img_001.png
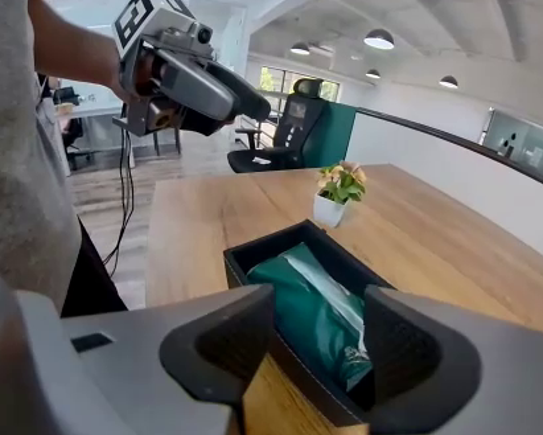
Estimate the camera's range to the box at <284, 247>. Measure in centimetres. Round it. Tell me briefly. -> Approximately 27 cm.
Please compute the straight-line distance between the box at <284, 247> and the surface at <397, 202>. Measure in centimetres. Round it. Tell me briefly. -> I get 48 cm.
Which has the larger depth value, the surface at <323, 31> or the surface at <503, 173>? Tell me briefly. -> The surface at <323, 31>, it's more distant.
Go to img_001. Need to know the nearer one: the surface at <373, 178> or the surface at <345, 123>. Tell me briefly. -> The closer one is the surface at <373, 178>.
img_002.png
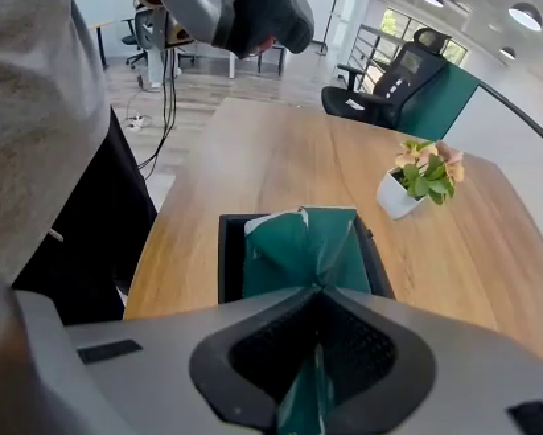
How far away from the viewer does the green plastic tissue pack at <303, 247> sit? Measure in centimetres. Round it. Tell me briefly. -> I'd say 13 cm.
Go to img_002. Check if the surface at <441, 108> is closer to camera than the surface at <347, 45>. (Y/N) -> Y
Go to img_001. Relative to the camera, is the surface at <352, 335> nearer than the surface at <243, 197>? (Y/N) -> Y
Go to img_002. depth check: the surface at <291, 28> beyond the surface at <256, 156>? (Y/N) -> N
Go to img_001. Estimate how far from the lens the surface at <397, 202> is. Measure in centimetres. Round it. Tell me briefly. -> It's roughly 55 cm from the lens.
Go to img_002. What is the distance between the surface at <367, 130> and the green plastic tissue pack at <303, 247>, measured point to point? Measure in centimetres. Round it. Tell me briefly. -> That's roughly 46 cm.
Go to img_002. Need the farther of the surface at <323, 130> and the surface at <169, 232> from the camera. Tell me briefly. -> The surface at <323, 130> sits farther back.
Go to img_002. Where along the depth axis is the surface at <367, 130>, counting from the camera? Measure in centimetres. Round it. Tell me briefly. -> 44 cm, roughly.
